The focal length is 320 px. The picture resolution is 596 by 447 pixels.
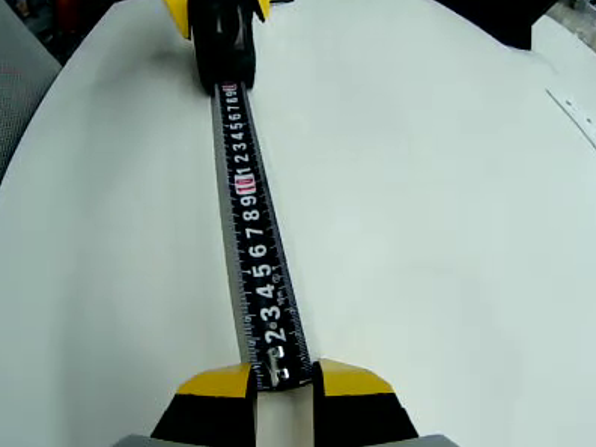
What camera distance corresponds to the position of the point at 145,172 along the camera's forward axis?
7.32 inches

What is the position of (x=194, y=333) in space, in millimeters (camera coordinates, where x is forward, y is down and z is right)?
(135, 51, -47)

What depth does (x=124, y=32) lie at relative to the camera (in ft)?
1.059

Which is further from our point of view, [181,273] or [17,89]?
[17,89]

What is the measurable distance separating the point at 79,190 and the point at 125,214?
0.049 metres

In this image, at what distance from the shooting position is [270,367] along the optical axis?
0.117 meters

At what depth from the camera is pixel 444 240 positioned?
0.547 ft

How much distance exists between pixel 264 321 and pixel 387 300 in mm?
61

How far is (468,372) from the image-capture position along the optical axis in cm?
12.7

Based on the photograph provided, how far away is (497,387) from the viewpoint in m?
0.122

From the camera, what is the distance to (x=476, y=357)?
0.430ft

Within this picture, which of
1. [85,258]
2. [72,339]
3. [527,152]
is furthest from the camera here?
[527,152]

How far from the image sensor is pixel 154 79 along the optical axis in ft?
0.811

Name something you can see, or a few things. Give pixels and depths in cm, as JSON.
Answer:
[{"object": "case", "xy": [225, 48], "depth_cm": 19.5}, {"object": "blade", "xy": [253, 238], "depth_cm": 14.8}]

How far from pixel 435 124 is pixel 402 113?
0.027m

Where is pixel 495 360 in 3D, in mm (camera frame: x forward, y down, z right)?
(130, 70, 102)

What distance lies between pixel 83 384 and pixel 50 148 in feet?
0.635

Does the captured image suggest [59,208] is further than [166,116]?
No
